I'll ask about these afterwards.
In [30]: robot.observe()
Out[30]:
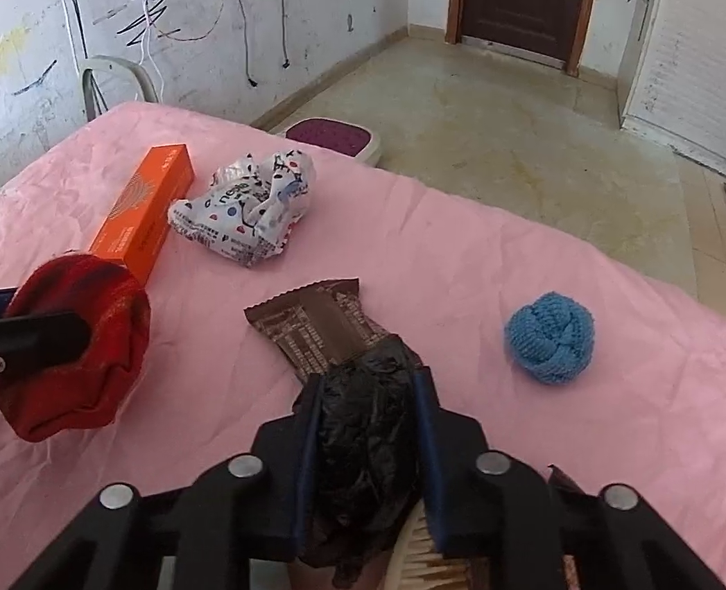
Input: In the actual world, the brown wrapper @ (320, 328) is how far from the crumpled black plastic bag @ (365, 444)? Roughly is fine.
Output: 58 millimetres
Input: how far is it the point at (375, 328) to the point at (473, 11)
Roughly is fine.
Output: 2835 millimetres
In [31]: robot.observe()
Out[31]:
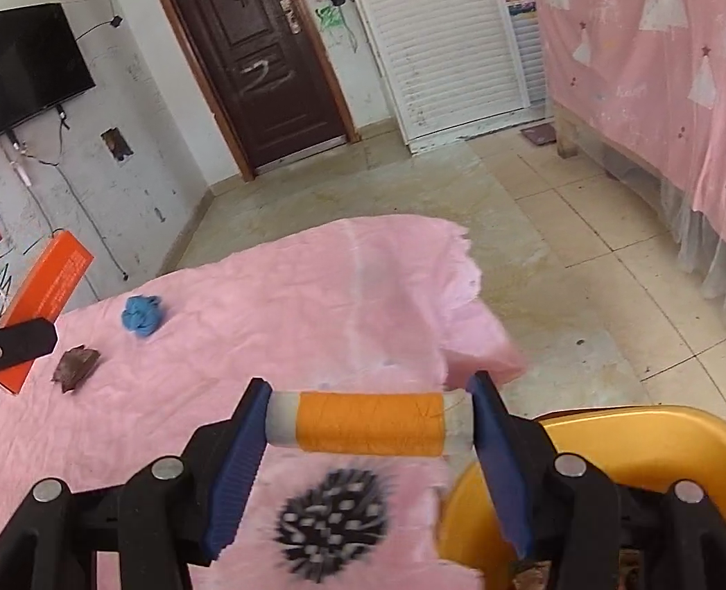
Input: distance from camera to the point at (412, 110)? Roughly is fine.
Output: 2222 millimetres
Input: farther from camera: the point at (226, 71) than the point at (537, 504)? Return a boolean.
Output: True
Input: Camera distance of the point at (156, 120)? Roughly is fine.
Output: 2400 millimetres
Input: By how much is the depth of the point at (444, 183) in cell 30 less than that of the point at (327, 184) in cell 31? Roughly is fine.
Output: 978 millimetres
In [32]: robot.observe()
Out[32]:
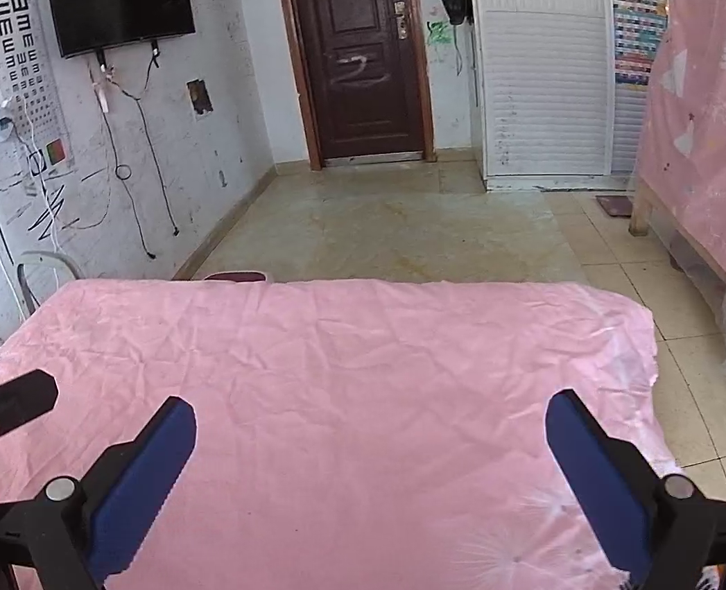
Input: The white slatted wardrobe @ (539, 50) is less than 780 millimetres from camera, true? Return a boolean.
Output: False
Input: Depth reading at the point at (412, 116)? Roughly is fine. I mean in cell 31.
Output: 2245 millimetres
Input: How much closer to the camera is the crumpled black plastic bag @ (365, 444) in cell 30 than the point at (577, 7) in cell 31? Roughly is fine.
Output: 1059 millimetres
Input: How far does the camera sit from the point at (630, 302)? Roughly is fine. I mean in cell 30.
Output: 172 millimetres
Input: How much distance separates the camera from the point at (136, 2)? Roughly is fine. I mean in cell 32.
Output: 1264 millimetres
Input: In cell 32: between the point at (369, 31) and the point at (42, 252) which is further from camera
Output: The point at (369, 31)
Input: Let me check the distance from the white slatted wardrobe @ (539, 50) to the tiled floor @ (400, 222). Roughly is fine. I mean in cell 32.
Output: 1206 millimetres
